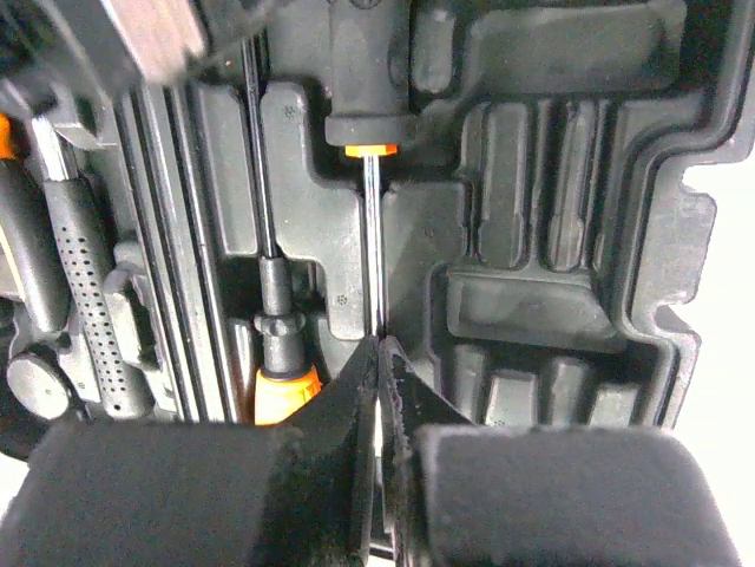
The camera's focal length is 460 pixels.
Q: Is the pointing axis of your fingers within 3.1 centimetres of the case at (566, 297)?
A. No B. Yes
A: A.
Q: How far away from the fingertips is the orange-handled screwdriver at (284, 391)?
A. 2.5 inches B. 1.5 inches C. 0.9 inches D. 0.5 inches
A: B.
